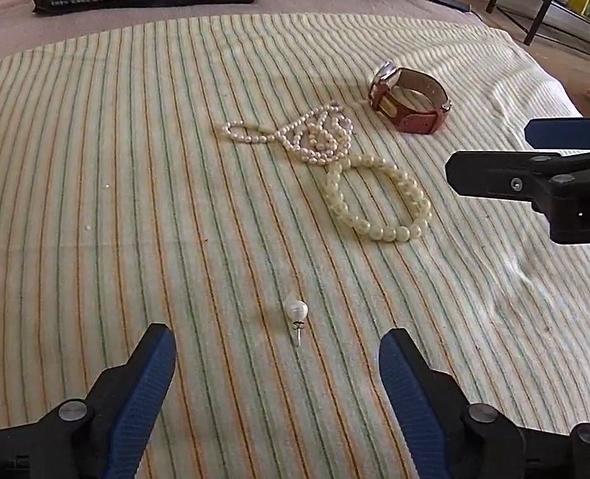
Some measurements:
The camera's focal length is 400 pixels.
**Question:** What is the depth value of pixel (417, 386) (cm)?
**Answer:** About 8.3 cm.

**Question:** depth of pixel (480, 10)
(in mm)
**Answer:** About 1579 mm.

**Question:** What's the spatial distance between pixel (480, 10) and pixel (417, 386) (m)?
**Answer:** About 2.098 m.

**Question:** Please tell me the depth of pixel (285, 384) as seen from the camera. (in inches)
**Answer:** About 5.8 in.

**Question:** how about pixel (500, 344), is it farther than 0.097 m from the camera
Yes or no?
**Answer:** Yes.

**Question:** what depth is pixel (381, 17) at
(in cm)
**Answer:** About 37.1 cm.

